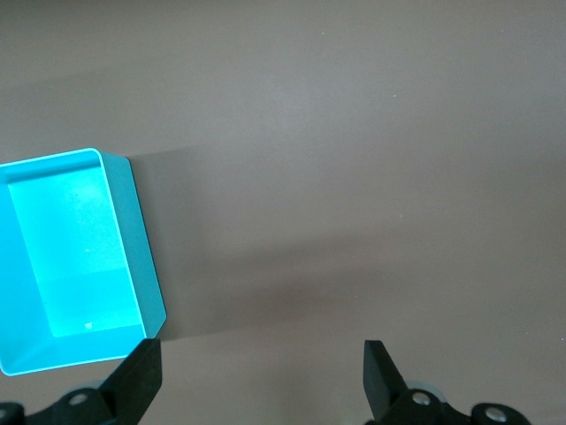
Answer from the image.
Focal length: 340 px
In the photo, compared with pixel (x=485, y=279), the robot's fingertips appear lower.
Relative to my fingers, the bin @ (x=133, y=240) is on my left.
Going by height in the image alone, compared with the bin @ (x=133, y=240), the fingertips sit lower.
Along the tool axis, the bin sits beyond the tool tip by 37 centimetres.
